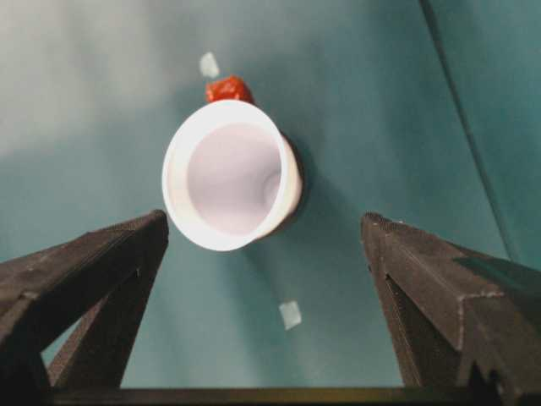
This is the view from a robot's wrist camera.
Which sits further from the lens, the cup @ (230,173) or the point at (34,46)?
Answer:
The point at (34,46)
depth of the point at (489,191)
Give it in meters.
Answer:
About 0.352 meters
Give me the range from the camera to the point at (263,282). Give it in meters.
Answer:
About 0.371 meters
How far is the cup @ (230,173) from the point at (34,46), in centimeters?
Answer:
About 19.6 centimeters
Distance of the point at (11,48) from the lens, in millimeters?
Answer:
About 398 millimeters
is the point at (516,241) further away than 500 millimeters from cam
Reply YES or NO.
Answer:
NO
